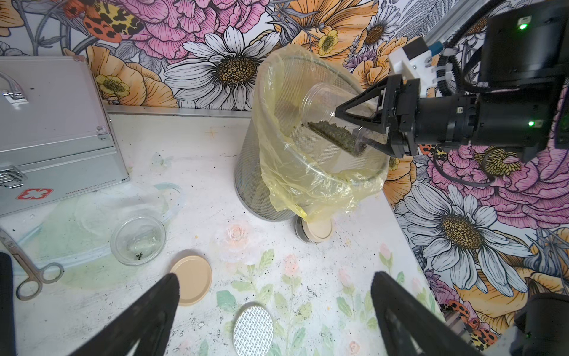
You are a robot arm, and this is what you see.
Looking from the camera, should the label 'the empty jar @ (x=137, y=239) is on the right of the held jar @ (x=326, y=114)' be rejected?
Yes
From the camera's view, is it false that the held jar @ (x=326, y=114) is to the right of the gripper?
No
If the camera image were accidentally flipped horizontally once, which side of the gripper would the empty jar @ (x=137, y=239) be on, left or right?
Right
